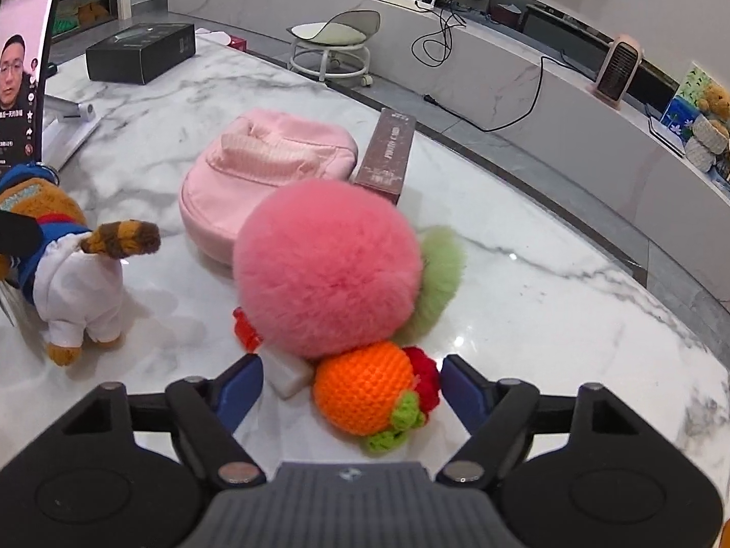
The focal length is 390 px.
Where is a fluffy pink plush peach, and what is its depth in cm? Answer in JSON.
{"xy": [326, 257], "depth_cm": 13.6}
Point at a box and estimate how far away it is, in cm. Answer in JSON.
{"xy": [141, 52], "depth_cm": 31.3}
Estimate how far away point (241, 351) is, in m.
0.18
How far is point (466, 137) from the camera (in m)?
1.17
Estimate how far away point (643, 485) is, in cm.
4.4
